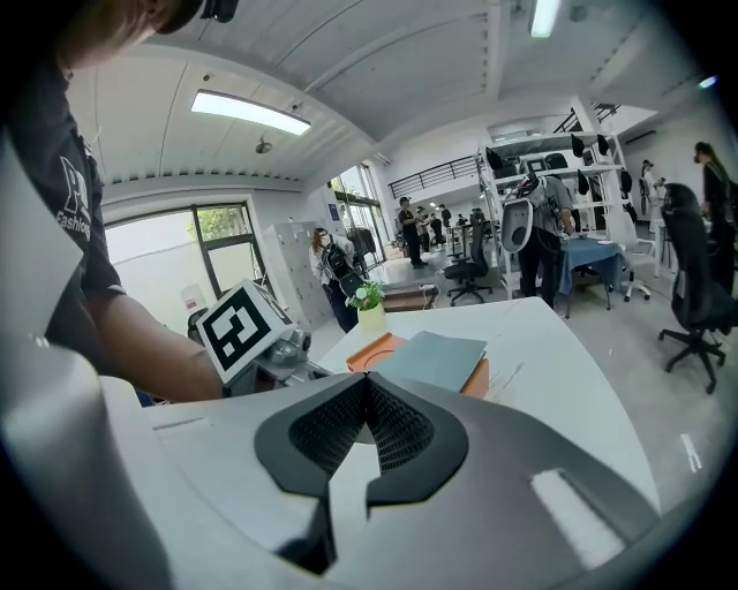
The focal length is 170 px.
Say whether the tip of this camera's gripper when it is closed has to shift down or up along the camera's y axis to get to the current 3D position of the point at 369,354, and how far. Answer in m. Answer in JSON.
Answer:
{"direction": "down", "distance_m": 0.094}

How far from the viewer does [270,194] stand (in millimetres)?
2795

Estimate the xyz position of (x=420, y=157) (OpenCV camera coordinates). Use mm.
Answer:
(1929, -5094, 5605)

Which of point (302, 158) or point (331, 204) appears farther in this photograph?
point (331, 204)

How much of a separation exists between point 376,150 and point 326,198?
2.02 metres

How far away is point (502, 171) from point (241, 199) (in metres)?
3.94

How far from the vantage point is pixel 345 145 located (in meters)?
2.50

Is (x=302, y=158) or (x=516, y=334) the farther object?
(x=302, y=158)

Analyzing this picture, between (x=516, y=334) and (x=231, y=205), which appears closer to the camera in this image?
(x=516, y=334)

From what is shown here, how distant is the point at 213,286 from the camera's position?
2121 millimetres

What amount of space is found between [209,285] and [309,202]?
269.1 cm

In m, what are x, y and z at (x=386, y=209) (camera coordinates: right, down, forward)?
(0.604, -2.893, 5.886)

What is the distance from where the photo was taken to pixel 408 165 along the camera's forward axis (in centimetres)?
579.8

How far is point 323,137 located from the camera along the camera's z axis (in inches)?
83.26

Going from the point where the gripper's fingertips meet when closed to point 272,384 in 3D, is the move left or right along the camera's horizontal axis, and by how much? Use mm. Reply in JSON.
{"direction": "left", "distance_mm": 68}

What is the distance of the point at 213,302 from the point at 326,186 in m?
3.79

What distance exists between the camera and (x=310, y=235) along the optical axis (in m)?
3.05

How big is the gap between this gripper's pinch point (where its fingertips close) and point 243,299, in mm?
103

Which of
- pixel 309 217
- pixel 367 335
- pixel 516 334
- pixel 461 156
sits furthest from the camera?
pixel 461 156

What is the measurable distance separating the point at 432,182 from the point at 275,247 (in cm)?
626.9

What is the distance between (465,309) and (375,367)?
43.6 cm

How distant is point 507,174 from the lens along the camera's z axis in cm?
147.2

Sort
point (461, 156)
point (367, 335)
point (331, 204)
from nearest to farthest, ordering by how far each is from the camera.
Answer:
point (367, 335)
point (331, 204)
point (461, 156)

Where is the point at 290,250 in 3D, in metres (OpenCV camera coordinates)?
(-1.292, -0.637, 2.639)

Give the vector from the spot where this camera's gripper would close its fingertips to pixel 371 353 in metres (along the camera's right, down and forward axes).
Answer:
(0.011, 0.092, 0.278)

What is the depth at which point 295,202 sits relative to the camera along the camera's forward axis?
10.840 feet

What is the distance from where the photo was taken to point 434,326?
0.55m
